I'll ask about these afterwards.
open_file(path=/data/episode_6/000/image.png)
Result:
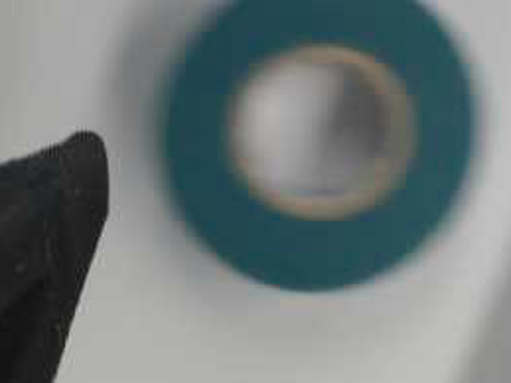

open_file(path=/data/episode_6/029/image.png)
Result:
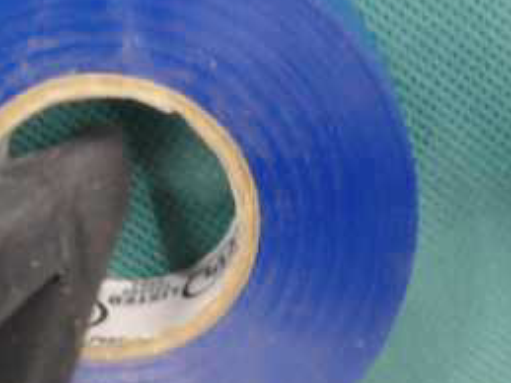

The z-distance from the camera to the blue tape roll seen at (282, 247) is 15.0 cm.
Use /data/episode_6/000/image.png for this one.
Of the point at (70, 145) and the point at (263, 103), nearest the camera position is the point at (70, 145).
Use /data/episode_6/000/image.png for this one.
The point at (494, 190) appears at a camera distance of 29.5 cm.
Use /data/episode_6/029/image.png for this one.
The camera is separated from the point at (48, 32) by 14.2 cm.
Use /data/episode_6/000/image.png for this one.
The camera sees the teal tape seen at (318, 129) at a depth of 29.0 cm.
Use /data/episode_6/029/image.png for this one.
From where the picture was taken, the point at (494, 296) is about 17.2 cm away.
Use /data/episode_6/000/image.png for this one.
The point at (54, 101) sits 29.8 cm from the camera.
